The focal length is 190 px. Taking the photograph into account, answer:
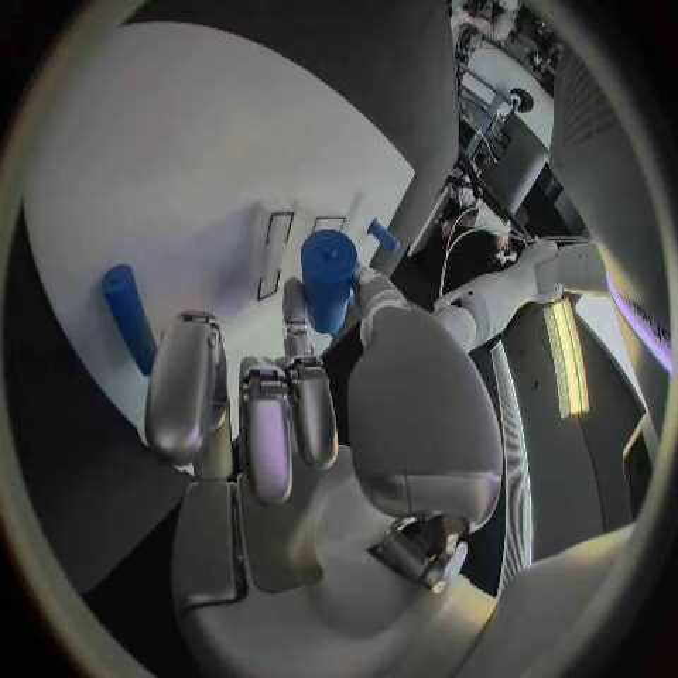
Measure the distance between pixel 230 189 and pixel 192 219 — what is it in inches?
0.87

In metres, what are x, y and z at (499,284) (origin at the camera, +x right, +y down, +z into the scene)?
(0.349, -0.090, 0.302)

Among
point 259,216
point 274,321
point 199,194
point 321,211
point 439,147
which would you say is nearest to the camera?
point 199,194

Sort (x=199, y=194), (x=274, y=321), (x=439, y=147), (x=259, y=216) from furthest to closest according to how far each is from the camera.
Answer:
(x=439, y=147) → (x=274, y=321) → (x=259, y=216) → (x=199, y=194)

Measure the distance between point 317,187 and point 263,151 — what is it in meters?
0.05

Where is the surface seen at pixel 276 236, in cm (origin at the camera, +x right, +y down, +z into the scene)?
(-3.4, -4.9, 10.5)

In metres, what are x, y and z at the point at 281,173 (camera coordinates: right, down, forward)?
(-0.030, -0.077, 0.092)

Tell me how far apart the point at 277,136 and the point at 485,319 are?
398 millimetres

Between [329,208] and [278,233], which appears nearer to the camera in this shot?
[278,233]

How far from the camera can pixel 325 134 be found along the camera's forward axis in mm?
95

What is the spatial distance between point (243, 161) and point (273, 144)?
0.02 m

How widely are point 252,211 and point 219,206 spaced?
0.02 metres

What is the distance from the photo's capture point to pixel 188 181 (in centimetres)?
5.6

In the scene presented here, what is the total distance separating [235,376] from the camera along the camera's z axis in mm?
178

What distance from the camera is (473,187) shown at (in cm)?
58.2

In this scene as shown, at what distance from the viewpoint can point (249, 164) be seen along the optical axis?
74 millimetres

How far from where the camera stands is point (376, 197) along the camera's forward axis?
19.6 cm

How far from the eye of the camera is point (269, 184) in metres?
0.09

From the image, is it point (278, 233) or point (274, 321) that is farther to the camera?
point (274, 321)

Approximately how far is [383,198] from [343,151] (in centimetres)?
11.7

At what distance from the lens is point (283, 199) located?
4.17 inches

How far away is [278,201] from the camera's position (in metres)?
0.10
